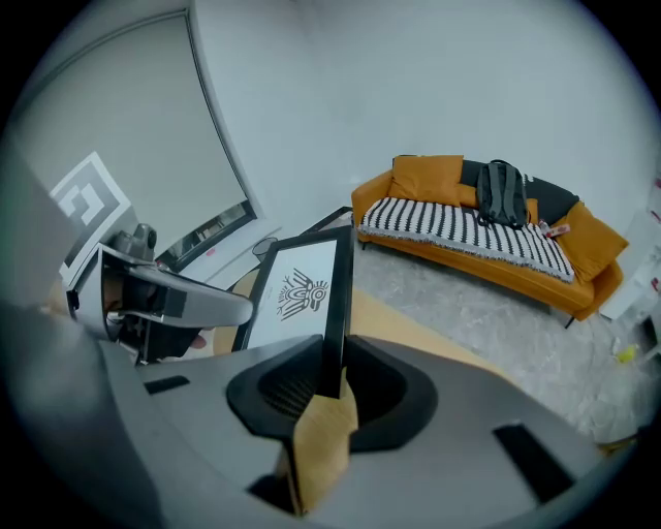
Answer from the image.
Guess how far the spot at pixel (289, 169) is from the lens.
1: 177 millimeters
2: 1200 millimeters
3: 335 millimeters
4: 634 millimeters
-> 2
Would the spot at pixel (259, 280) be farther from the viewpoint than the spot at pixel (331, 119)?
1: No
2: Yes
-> 1
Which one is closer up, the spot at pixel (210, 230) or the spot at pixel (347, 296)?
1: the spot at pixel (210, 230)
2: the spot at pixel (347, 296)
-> 2
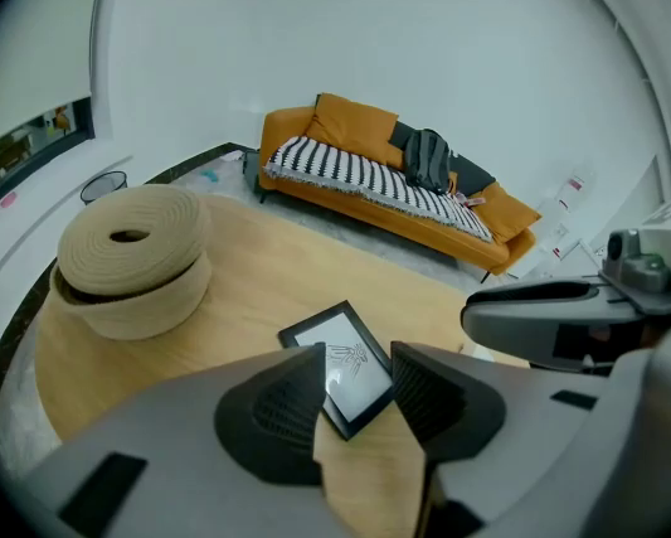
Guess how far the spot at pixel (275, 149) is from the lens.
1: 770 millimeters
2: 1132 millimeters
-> 1
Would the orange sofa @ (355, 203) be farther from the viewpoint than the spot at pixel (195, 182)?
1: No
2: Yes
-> 1
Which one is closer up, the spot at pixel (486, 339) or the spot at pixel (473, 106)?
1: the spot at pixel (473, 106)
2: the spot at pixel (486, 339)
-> 2
